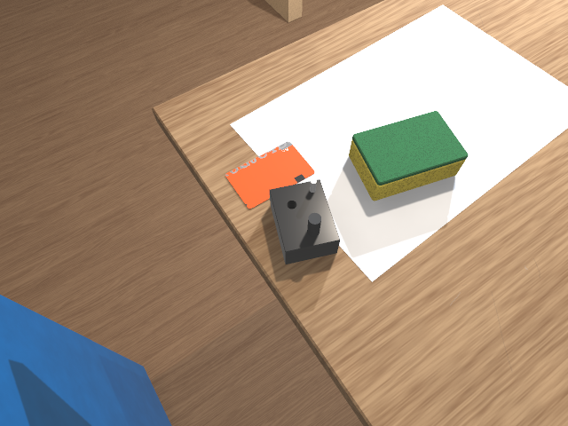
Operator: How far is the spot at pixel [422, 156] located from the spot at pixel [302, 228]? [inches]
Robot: 6
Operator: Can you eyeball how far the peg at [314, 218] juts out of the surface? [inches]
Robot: 1
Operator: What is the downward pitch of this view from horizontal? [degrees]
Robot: 61
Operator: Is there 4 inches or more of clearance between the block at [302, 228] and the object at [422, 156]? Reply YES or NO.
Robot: NO
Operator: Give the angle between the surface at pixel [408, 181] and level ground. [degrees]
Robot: 89
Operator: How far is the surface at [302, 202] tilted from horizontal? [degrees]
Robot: 0
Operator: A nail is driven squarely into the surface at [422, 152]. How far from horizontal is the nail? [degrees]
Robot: 90
